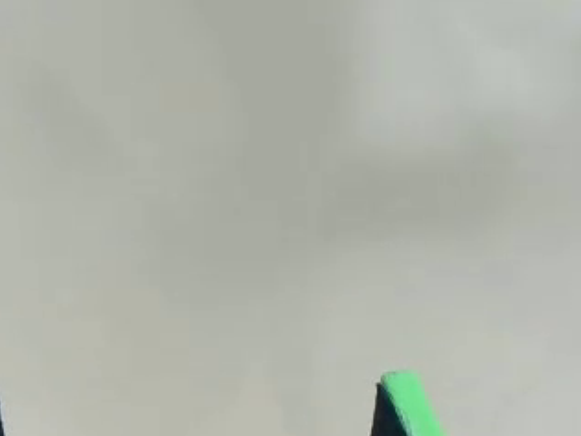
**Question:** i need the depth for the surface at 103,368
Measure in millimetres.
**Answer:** The camera is 331 mm from the surface at 103,368.

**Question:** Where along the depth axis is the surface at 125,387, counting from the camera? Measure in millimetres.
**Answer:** That's 328 mm.

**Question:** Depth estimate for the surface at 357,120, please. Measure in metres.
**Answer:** Roughly 0.436 m from the viewpoint.

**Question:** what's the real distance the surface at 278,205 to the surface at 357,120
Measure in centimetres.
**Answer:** 8.7 cm or so.

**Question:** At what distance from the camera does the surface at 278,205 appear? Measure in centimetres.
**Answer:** The camera is 39.5 cm from the surface at 278,205.

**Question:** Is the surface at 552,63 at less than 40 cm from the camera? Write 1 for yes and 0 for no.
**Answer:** 0

